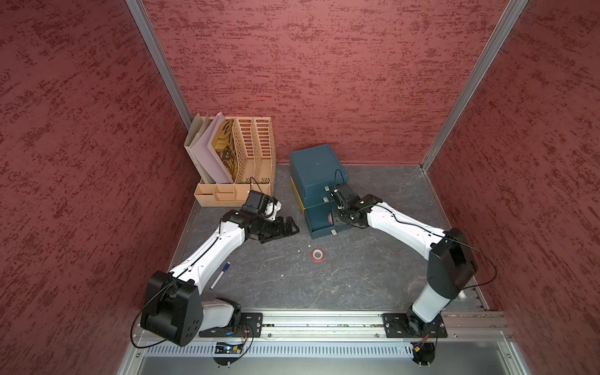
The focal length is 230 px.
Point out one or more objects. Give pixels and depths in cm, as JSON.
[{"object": "teal drawer cabinet", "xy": [315, 172], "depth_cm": 90.4}, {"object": "aluminium front rail", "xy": [280, 326], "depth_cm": 76.5}, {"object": "pink folder", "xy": [213, 172], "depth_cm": 100.7}, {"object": "beige plastic file organizer", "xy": [251, 168], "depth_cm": 119.3}, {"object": "beige folder", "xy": [204, 178], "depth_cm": 101.0}]
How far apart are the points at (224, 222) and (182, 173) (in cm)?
58.8
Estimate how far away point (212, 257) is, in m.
0.481
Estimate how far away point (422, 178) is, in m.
1.217
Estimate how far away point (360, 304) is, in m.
0.802
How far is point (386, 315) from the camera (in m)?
0.773
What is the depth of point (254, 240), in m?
0.720
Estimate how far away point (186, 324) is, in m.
0.408
